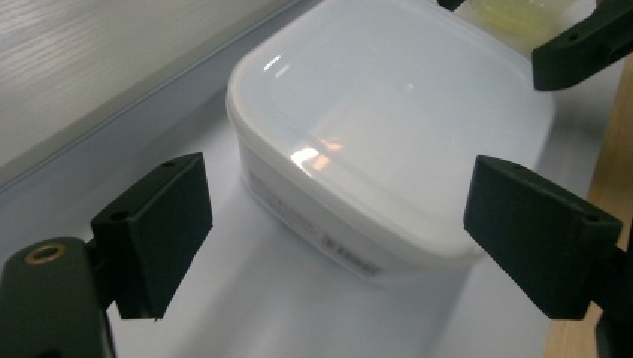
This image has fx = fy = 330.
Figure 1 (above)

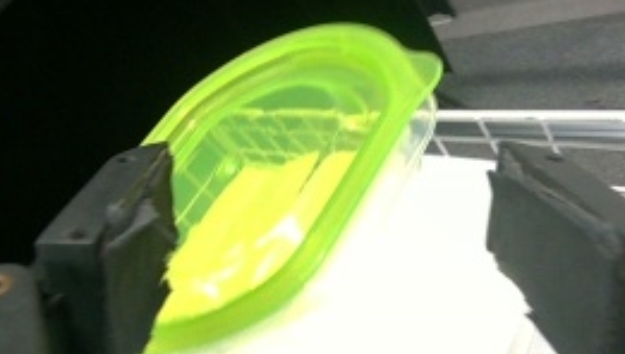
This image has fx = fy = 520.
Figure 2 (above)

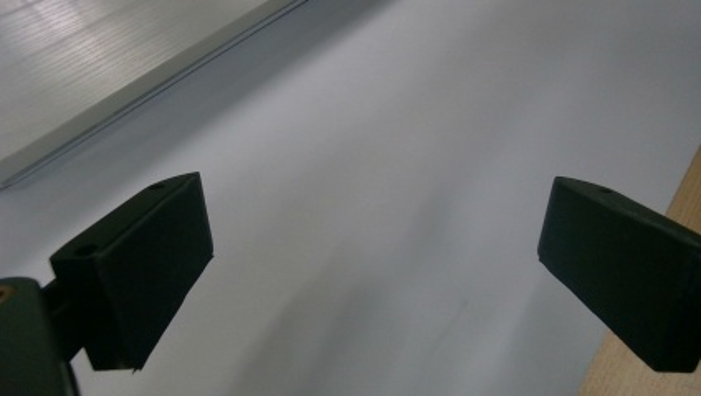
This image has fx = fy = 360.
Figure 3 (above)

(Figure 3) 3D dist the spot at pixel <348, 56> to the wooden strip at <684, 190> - 7.3 inches
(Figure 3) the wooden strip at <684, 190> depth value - 6.5 inches
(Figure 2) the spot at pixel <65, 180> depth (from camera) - 41.0 inches
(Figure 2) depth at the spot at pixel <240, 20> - 44.0 inches
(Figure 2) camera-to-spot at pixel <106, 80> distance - 41.6 inches
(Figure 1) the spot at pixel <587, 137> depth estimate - 9.2 inches
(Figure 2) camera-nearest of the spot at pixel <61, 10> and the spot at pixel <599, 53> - the spot at pixel <61, 10>
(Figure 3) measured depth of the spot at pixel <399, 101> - 7.8 inches
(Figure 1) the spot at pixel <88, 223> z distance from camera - 5.8 inches
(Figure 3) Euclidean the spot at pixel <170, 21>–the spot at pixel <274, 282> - 6.9 inches
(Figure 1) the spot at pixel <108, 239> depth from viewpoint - 2.6 inches
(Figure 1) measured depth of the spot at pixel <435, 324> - 5.9 inches
